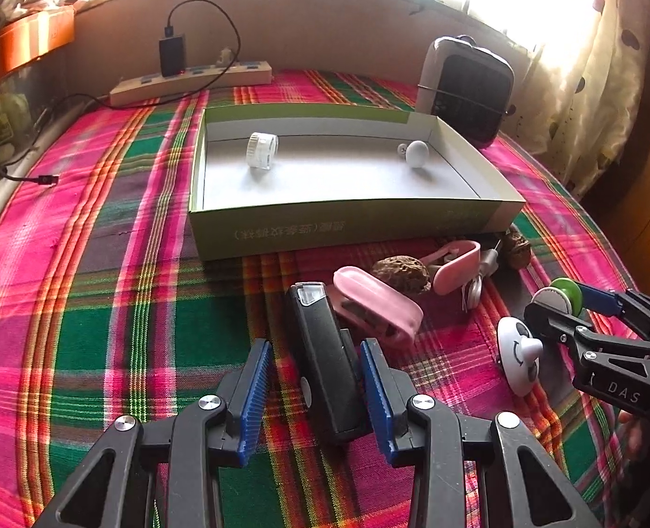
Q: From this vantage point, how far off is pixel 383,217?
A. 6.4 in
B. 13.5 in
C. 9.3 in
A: A
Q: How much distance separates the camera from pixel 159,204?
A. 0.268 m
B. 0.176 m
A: B
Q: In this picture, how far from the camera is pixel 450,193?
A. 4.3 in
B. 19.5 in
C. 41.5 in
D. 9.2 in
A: D
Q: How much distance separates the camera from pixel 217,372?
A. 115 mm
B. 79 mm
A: A
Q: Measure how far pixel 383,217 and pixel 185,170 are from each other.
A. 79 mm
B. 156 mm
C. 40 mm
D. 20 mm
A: B
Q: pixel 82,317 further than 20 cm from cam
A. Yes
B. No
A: B
